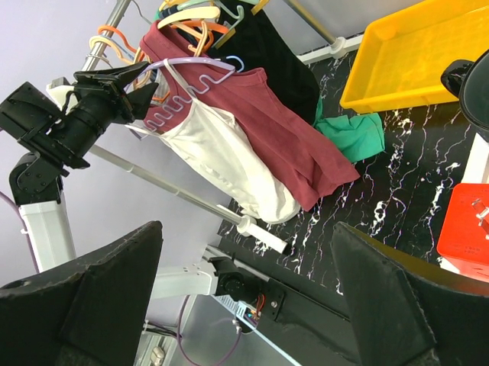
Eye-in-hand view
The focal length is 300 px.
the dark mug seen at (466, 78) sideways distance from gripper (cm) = 17 to the right
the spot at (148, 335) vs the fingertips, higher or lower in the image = lower
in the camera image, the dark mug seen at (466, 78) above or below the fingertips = above
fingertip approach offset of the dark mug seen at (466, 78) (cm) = 13
